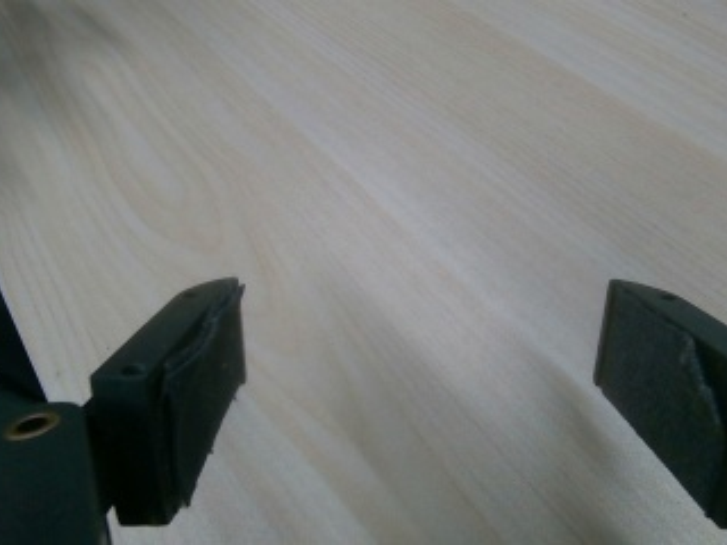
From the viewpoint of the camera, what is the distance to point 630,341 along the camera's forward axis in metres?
0.082

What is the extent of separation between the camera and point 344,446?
122 mm

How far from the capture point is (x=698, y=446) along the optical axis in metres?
0.068

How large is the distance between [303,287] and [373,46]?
10.2cm

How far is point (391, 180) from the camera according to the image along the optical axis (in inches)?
6.16

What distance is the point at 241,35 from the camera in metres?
0.203

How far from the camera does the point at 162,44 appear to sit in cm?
20.9

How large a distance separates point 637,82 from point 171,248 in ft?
0.523

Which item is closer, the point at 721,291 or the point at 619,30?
the point at 721,291

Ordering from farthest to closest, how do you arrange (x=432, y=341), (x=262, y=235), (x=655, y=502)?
(x=262, y=235) → (x=432, y=341) → (x=655, y=502)

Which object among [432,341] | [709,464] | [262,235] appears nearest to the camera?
[709,464]

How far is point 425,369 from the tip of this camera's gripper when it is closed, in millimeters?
24

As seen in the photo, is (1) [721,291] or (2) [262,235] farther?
(2) [262,235]

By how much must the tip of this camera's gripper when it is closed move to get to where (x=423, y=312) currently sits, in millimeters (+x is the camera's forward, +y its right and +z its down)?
(22, 5, 4)

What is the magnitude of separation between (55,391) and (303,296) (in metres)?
0.073

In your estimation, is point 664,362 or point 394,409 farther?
point 394,409

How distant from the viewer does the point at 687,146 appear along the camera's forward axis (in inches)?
5.65

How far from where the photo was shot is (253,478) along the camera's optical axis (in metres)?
0.122

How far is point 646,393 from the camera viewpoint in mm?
79

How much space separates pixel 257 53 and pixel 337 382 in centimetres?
13.8

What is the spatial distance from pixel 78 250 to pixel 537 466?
15.3 centimetres

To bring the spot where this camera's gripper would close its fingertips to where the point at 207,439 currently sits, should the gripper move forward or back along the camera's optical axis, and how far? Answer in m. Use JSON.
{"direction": "back", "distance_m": 0.036}

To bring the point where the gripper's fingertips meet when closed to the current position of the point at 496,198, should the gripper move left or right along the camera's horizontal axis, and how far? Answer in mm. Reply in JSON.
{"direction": "right", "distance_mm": 29}

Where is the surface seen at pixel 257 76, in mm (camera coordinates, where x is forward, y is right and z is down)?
(190, -40, -75)

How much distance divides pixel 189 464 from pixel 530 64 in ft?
0.532

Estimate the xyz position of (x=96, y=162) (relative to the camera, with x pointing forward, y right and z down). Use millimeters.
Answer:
(183, -98, -41)

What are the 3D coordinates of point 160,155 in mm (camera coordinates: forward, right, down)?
(179, -73, -42)
